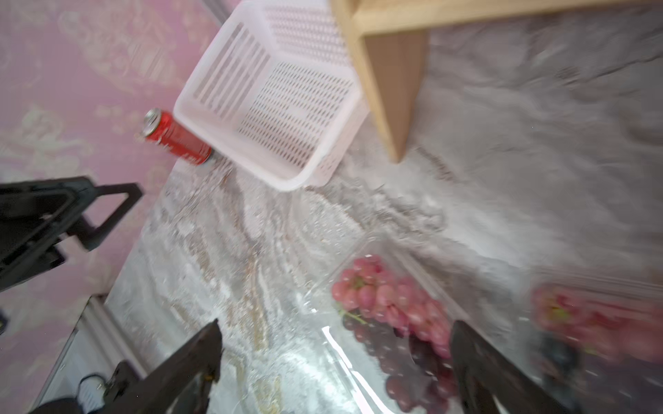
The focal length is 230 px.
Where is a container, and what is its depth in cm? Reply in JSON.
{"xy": [392, 363], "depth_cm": 22.2}
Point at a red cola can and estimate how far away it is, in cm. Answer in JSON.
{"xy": [162, 130], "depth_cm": 42.6}
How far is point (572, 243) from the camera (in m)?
0.24
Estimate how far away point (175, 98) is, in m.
0.58
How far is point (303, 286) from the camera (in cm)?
34.7
